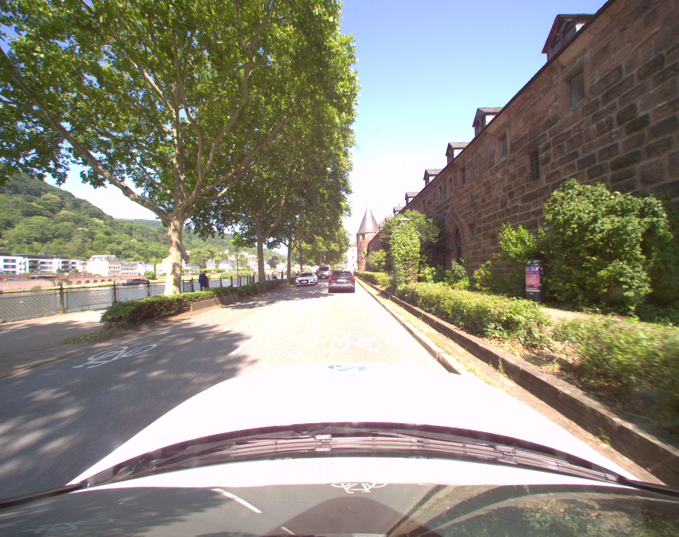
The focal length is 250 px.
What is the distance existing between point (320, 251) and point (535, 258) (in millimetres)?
69428

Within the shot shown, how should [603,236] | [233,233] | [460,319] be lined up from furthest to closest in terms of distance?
[233,233] → [603,236] → [460,319]

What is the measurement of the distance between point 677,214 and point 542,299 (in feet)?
11.6

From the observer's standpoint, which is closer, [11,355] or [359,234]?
[11,355]

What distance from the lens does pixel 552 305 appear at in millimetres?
7670

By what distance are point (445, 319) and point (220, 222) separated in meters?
32.4

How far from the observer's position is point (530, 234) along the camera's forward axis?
10000 mm

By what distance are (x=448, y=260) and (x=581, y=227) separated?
557 inches

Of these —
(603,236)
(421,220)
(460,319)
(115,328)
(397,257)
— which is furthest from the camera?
(421,220)

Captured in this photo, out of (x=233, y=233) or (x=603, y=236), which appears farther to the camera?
(x=233, y=233)

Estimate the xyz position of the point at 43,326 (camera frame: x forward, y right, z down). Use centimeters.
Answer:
(822, -973, 191)

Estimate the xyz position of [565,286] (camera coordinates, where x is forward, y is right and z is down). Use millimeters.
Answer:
(7223, 6296, 549)

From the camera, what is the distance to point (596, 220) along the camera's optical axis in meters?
6.20

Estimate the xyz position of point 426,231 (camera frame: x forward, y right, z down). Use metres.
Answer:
(19.64, 6.35, -2.74)

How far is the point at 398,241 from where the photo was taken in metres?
10.7

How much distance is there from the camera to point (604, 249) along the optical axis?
19.7 feet

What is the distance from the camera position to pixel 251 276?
33841 mm

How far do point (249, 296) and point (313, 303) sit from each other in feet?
22.5

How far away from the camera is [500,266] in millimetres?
12396

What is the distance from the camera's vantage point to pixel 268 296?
16324mm

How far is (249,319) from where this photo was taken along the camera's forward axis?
820cm

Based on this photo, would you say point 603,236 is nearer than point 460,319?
No

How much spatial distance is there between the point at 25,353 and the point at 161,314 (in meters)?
3.34
